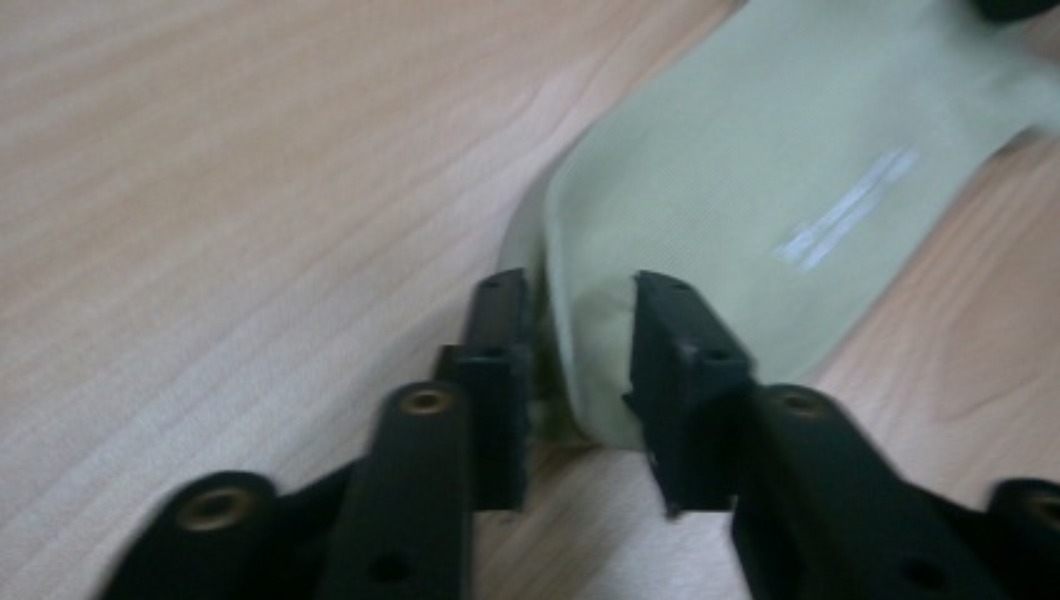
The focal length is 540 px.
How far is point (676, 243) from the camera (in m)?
0.12
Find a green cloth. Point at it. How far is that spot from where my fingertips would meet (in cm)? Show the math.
Where the fingertips would meet: at (576, 336), depth ≈ 11.4 cm
Green cloth: at (763, 181), depth ≈ 13.0 cm
Forward = object depth - fingertip depth = 13.0 - 11.4 = 1.6 cm
Right of the fingertips ≈ 4.6 cm
Down from the fingertips ≈ -3.6 cm
Distance = √(forward² + right² + down²) = √(1.6² + 4.6² + (-3.6)²) = 6.1 cm
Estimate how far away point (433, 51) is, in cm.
15.1
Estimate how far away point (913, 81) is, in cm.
15.3
